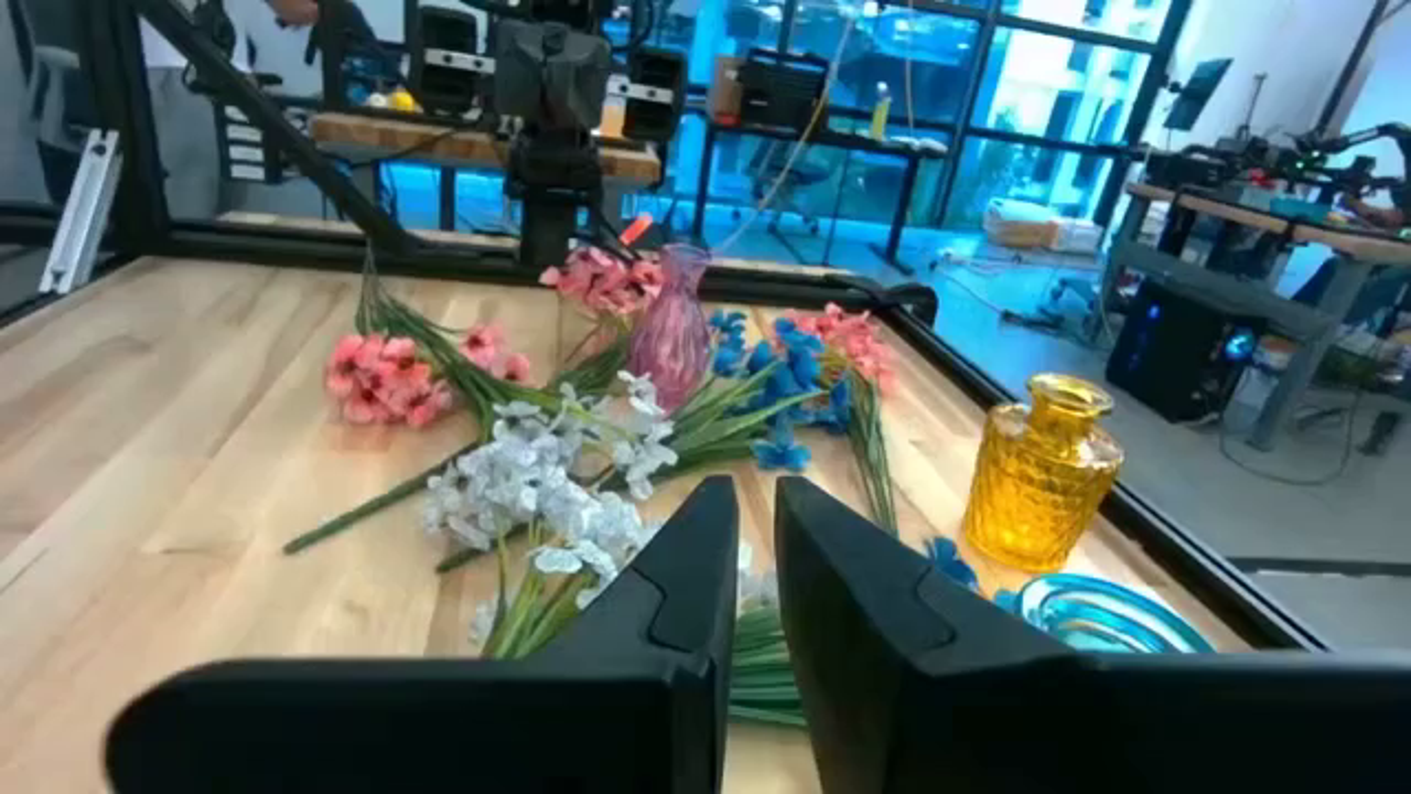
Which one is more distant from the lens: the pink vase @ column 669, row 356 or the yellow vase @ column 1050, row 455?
pink vase

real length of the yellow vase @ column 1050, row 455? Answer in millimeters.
107

